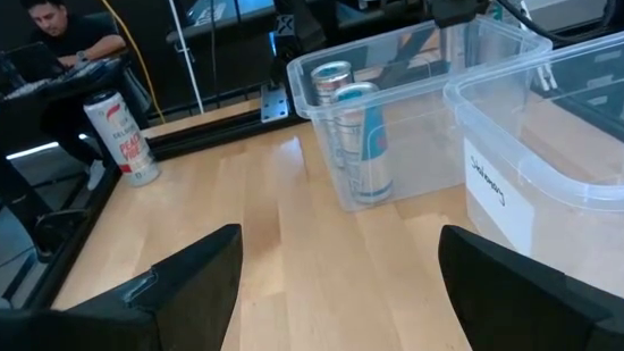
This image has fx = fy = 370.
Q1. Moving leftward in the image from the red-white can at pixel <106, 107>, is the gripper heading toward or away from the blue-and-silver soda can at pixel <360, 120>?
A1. Away from.

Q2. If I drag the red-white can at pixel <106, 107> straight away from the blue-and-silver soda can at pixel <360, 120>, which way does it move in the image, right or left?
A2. Left.

